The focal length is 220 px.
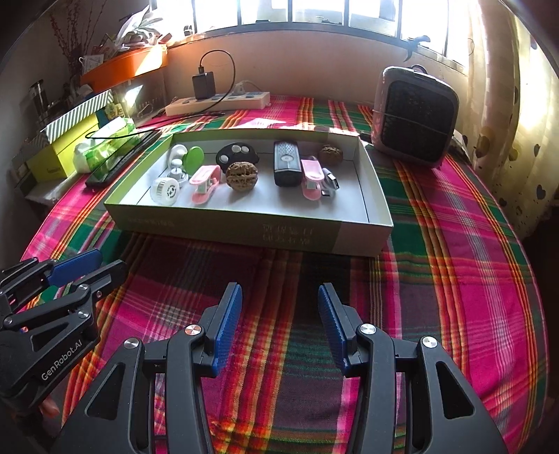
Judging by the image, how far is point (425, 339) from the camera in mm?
67

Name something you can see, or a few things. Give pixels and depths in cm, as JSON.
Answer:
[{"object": "white round cap", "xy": [165, 189], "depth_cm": 18.1}, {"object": "small heater", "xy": [414, 119], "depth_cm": 20.4}, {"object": "black key fob", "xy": [287, 162], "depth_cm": 20.2}, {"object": "black round remote", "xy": [237, 156], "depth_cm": 22.1}, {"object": "walnut", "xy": [242, 175], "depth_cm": 19.1}, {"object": "shallow green-sided box", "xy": [245, 232], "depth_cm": 15.4}]

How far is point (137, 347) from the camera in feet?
0.20

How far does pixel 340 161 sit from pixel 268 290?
16.5cm

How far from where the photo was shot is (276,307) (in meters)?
0.13

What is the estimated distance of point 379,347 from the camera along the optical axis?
0.07 metres

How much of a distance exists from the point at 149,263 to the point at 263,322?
0.11m

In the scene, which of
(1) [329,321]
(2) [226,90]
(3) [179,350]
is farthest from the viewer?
(2) [226,90]

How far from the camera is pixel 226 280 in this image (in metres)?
0.15

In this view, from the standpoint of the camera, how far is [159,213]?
0.15m

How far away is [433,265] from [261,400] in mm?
167

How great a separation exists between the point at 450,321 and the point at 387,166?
20.5 cm

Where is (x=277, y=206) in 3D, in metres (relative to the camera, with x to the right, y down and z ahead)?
(0.000, -0.025, 0.194)

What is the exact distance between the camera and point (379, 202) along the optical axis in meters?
0.16

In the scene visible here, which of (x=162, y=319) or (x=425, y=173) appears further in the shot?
(x=425, y=173)

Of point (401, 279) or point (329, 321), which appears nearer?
point (329, 321)

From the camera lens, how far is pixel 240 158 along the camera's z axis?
0.727 feet

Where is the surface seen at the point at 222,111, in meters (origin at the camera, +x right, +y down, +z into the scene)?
(-0.119, -0.265, 0.400)
